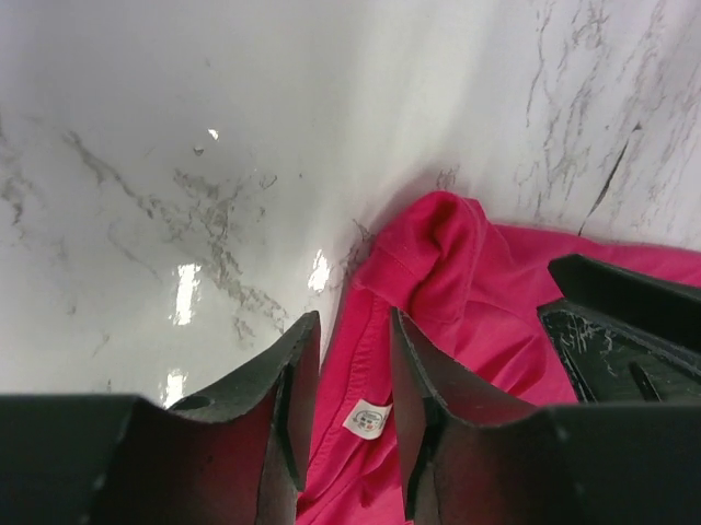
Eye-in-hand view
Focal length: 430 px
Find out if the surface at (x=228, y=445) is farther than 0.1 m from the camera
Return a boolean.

False

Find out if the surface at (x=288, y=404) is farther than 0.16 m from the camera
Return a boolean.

False

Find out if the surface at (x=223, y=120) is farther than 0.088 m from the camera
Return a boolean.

True

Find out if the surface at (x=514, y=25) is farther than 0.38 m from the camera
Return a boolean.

False

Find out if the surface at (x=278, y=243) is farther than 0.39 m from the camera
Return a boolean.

False

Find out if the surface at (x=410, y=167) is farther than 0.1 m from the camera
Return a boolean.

True

